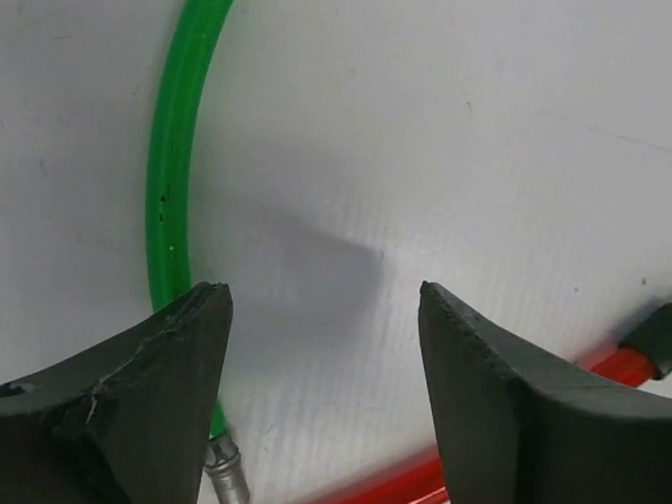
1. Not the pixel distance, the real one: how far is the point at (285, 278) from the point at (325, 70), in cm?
6.5 cm.
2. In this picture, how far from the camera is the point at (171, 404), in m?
0.098 m.
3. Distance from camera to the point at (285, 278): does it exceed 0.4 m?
No.
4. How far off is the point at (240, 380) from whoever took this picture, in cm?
16.4 cm.
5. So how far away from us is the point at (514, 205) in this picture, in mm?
181 mm.
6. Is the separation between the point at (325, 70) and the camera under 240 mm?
Yes.
